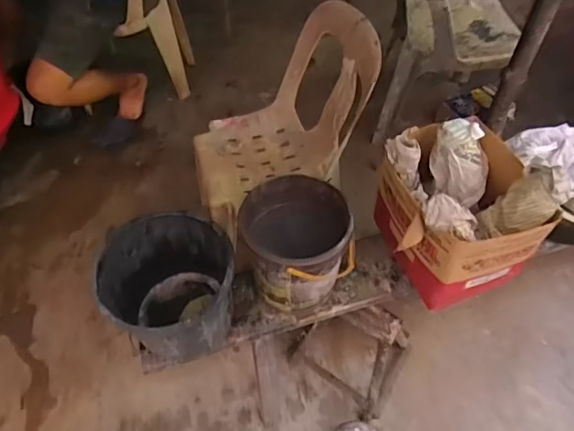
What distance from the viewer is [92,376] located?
4.876 ft

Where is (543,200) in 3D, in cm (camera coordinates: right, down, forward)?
(49.4, -2.8, 95.8)

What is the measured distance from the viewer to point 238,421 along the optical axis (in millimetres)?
1412

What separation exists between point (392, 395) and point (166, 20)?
154.1cm

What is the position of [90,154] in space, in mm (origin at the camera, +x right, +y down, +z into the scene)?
(-745, -231, 1886)

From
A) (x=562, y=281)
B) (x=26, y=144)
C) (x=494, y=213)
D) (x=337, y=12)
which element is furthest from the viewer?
(x=26, y=144)

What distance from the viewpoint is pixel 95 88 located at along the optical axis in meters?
1.81

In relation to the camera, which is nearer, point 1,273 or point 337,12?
point 337,12

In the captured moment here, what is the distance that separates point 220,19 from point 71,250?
3.899ft

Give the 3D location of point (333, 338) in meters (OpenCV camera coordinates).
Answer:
(0.140, 0.376, 1.520)

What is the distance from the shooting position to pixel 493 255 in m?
1.00

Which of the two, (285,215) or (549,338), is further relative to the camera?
(549,338)

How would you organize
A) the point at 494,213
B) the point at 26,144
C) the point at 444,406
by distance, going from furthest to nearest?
the point at 26,144 → the point at 444,406 → the point at 494,213

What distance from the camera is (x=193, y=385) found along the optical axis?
1474 mm

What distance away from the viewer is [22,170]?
189.9 centimetres

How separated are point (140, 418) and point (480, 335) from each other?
1.04m

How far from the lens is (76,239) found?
1734mm

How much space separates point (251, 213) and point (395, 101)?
99.6cm

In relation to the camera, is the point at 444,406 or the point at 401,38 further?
the point at 401,38

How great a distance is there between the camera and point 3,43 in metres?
2.00

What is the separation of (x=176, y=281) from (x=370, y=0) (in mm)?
1951

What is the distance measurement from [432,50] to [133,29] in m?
1.05

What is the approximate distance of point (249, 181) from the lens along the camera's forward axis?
141.0cm
